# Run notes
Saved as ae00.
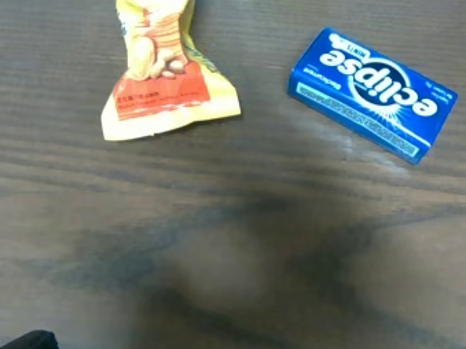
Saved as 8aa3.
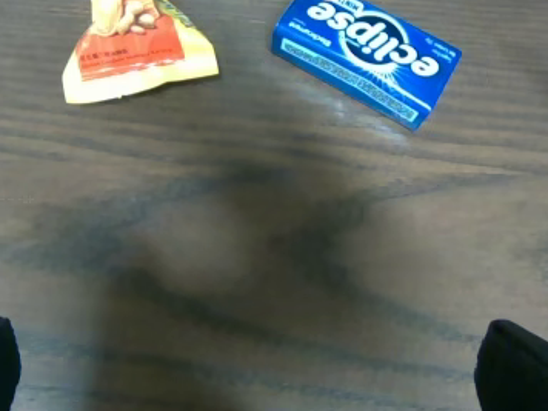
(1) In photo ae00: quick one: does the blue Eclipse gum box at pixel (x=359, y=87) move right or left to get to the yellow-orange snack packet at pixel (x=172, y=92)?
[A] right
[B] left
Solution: B
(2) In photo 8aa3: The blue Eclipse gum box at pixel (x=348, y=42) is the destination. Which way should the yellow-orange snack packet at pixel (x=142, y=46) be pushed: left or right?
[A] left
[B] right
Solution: B
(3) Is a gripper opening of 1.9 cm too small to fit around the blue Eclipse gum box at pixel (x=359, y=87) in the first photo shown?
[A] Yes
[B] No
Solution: A
